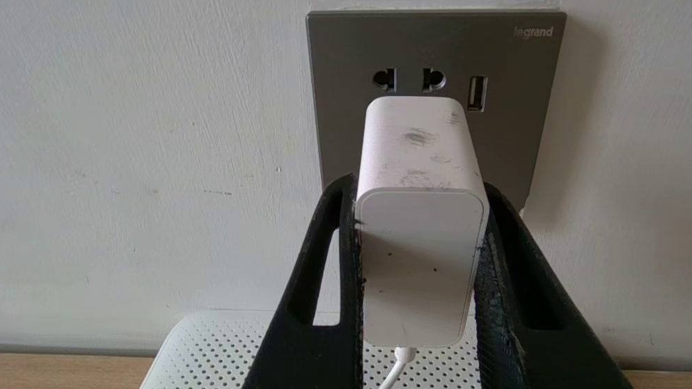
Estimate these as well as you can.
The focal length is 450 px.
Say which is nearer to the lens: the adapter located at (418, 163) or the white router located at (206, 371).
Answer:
The adapter is closest.
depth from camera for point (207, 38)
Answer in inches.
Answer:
Looks like 6.4 inches.
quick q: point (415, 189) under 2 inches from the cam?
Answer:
Nope
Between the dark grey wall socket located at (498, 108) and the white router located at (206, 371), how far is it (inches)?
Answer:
Estimated: 6.8 inches.
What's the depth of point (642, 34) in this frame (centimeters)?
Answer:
Roughly 14.5 centimeters from the viewpoint.
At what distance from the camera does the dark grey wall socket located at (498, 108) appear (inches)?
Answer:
Roughly 6.1 inches.
